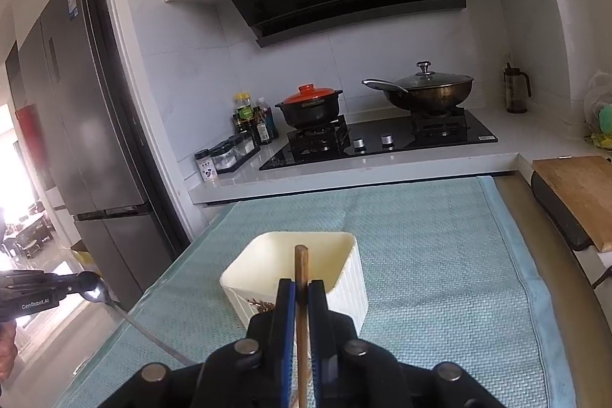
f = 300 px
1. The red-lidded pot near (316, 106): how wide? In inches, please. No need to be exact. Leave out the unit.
8
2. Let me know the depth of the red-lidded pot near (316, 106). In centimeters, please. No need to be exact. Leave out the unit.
99
